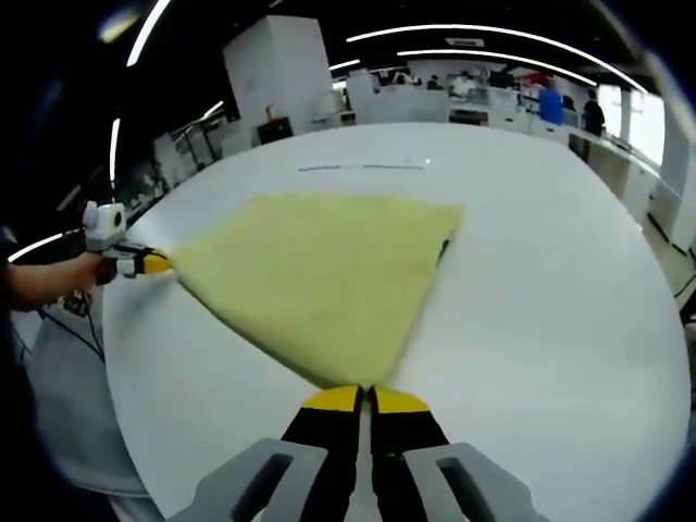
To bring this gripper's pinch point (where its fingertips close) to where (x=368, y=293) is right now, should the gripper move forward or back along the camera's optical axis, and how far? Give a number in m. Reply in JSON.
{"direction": "forward", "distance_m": 0.035}

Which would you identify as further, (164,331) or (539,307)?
(164,331)

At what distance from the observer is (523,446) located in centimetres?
7.7

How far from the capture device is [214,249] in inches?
10.38

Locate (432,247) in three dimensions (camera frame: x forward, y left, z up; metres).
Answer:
(0.184, -0.059, 0.027)

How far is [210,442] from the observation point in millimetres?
105

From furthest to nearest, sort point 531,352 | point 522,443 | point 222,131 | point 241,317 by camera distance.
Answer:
1. point 222,131
2. point 241,317
3. point 531,352
4. point 522,443

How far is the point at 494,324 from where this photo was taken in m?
0.137

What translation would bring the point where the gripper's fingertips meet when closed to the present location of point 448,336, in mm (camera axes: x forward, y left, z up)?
(12, -46, 18)

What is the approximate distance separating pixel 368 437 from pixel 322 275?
0.407 ft

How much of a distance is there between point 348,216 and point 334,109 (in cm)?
256.7

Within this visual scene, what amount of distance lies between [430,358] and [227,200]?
0.536 m

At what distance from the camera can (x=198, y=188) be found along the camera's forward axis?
0.761 meters

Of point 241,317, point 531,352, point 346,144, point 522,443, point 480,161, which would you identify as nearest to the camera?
point 522,443

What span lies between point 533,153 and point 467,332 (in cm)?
57.4

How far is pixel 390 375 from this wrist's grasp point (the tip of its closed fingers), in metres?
0.007

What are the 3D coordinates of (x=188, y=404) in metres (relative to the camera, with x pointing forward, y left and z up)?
(0.127, 0.138, -0.099)

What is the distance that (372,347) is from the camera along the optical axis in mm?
133

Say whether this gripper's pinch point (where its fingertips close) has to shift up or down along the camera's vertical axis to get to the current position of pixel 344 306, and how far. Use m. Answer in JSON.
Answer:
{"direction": "up", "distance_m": 0.037}

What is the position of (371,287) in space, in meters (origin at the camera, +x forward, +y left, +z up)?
(0.165, -0.008, -0.006)

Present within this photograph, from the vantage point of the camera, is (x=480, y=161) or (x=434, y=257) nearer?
(x=434, y=257)

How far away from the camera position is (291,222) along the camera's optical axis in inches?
10.27

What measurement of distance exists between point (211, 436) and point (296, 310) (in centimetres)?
11.8

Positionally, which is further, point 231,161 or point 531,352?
point 231,161

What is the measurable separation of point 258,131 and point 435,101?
2370mm

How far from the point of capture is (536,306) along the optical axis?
0.452 ft

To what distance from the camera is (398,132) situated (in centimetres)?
64.6
